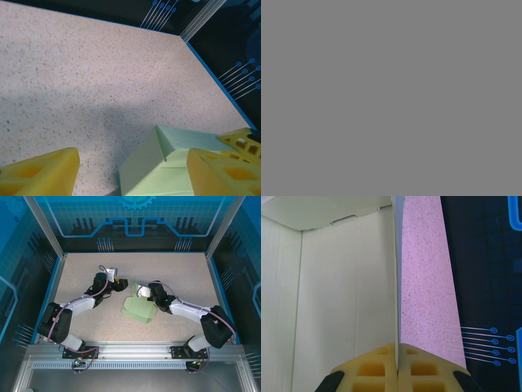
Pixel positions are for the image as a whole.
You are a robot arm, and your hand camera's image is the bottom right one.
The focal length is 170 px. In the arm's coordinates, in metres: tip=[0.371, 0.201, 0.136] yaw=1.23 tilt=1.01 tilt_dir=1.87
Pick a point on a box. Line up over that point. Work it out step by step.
Box: pixel (341, 290)
Going straight down, the gripper lands at: (335, 337)
Gap right in the picture ≈ 0.004 m
Gap up in the picture ≈ 0.036 m
Picture right, in the arm's axes = (cos(yaw), sin(yaw)) = (cos(1.23), sin(1.23)) = (0.334, 0.942)
Picture up, in the arm's axes = (-sin(yaw), cos(yaw)) = (-0.942, 0.334)
Move = gap right * picture right + gap up * picture up = 0.004 * (0.334, 0.942) + 0.036 * (-0.942, 0.334) = (-0.033, 0.016) m
Target = tip + move = (0.371, 0.201) + (-0.033, 0.016) = (0.338, 0.217) m
Distance to move = sqrt((-0.033)^2 + 0.016^2) = 0.037 m
Lined up before moving (within 0.02 m)? 0.037 >= 0.02, so no
